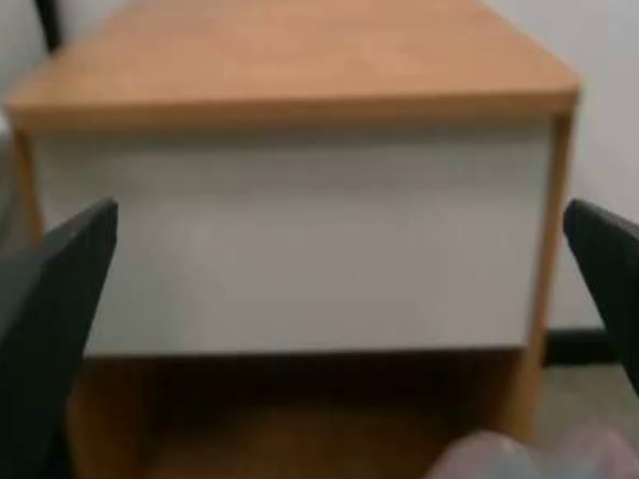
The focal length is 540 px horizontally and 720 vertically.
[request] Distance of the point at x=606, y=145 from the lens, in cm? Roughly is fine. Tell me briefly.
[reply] The point at x=606, y=145 is at a depth of 73 cm.
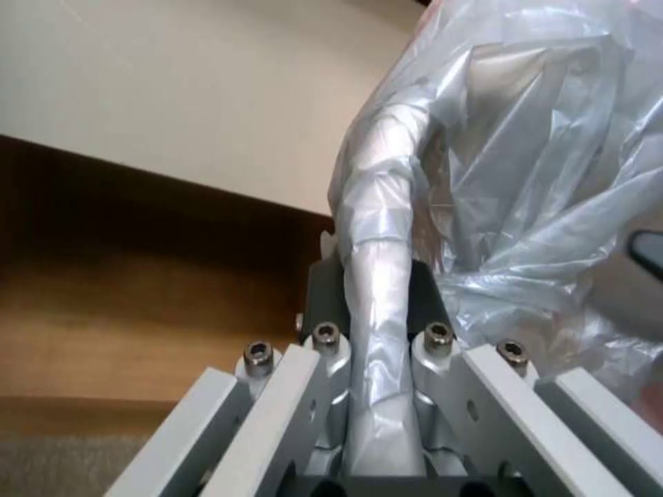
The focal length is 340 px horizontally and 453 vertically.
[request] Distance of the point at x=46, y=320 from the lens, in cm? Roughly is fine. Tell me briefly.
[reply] The point at x=46, y=320 is at a depth of 38 cm.
